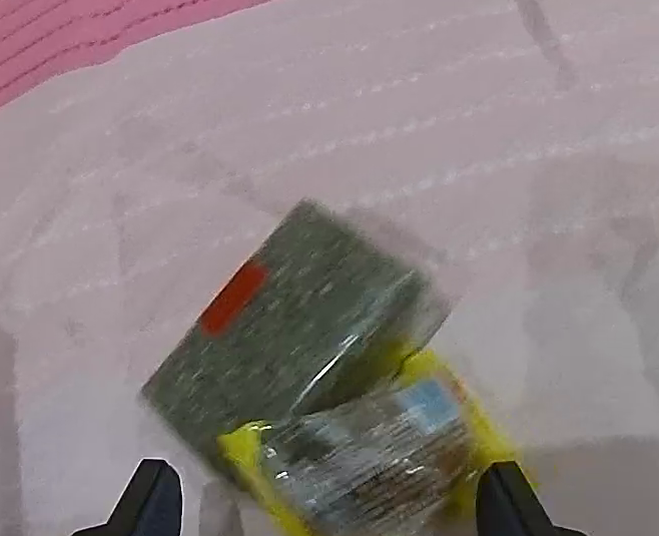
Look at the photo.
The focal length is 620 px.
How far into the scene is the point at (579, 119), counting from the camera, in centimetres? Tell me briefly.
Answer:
Relative to the camera, the point at (579, 119) sits at a depth of 16.9 cm.
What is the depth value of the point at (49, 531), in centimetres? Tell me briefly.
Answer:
The distance from the camera to the point at (49, 531) is 15.7 cm.
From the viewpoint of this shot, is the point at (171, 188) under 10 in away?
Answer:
Yes.
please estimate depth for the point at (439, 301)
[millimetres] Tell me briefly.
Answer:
In this image, the depth of the point at (439, 301) is roughly 157 mm.
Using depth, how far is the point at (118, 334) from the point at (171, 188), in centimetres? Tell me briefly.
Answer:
The point at (118, 334) and the point at (171, 188) sit about 5.0 cm from each other.
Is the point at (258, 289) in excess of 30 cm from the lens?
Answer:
No.
